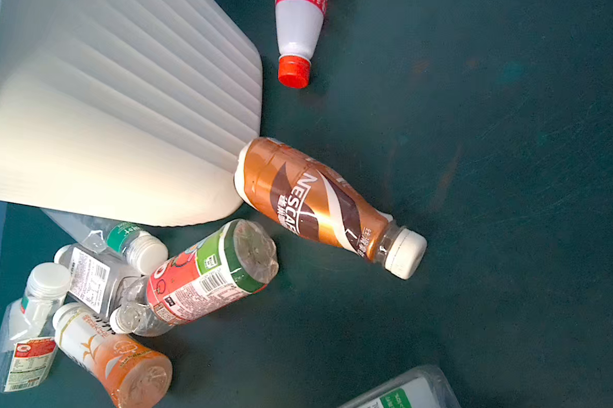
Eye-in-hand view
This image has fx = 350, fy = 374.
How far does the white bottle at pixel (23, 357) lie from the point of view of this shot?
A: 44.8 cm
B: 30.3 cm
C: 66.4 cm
A
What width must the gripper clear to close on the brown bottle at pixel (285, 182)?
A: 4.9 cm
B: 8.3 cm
A
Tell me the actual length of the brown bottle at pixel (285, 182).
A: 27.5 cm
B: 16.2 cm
B
